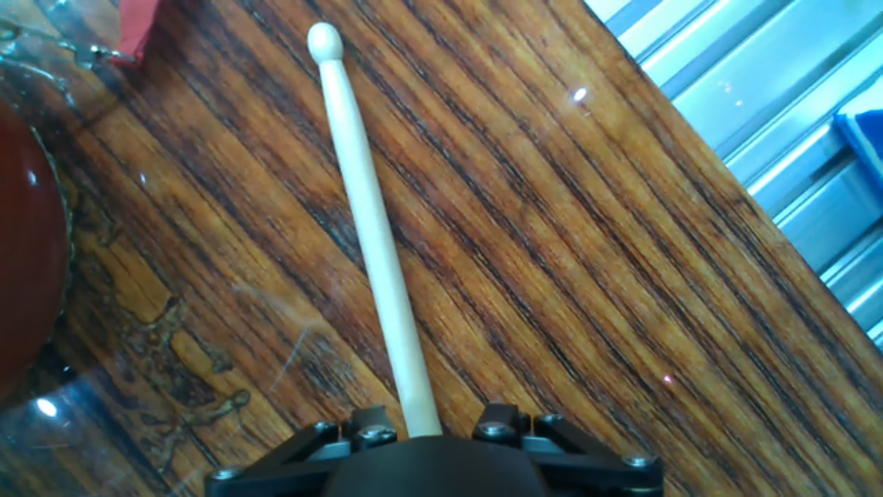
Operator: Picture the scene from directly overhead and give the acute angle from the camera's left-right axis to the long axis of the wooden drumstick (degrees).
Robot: 76
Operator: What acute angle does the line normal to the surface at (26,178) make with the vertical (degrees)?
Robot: 90
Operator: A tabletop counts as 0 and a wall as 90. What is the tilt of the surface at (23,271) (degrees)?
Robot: 86
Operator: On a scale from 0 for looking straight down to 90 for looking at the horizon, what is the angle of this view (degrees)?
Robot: 6
